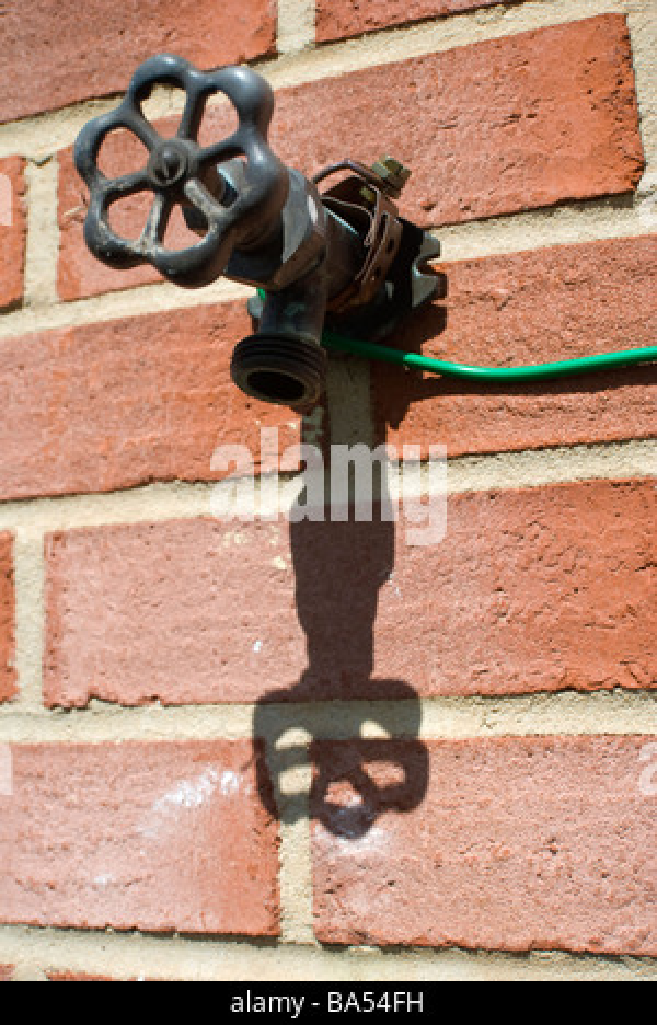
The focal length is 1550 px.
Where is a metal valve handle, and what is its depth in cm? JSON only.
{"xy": [187, 174], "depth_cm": 42.4}
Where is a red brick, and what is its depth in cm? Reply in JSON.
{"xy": [445, 134], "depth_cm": 51.1}
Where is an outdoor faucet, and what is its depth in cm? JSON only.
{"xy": [263, 226], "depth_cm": 43.9}
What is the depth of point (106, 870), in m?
0.51
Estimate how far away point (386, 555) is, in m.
0.50
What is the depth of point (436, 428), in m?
0.50
